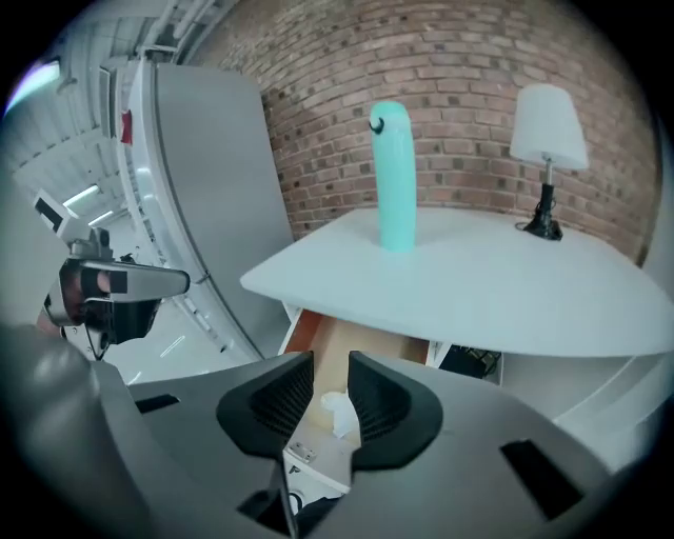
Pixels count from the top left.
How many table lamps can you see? I can see one table lamp.
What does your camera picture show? It shows a wide-angle view past my gripper of a white table by a brick wall, with an open drawer beneath it.
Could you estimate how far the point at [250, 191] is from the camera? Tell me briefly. It's roughly 572 mm from the lens.
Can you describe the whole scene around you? A white table stands against a brick wall, with a tall turquoise object and a white-shaded lamp on top. Below the tabletop there is an open drawer with something white in it, and a tall grey cabinet-like unit stands to the left. My black-tipped gripper fingers are in the foreground, and another gripper device is visible at the left.
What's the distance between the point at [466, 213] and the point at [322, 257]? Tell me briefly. I get 524 mm.
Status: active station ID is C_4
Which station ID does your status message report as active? The active station ID is C_4.
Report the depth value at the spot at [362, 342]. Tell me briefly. Close to 366 mm.
